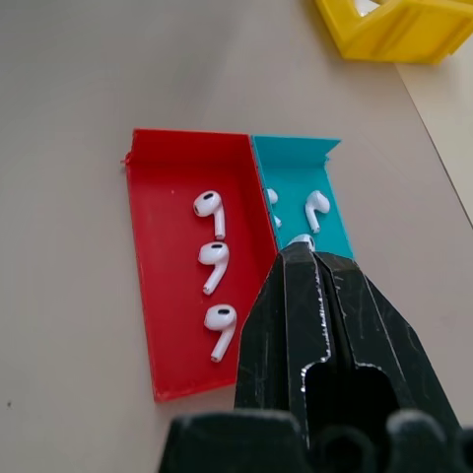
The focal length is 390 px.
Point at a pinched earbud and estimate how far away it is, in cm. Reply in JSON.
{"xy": [214, 253], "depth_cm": 23.0}
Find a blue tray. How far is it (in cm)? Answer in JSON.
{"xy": [291, 162], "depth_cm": 29.2}
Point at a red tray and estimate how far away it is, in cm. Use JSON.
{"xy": [172, 167], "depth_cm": 25.5}
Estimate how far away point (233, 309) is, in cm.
22.0
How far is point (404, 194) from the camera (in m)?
0.33
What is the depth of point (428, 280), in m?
0.30
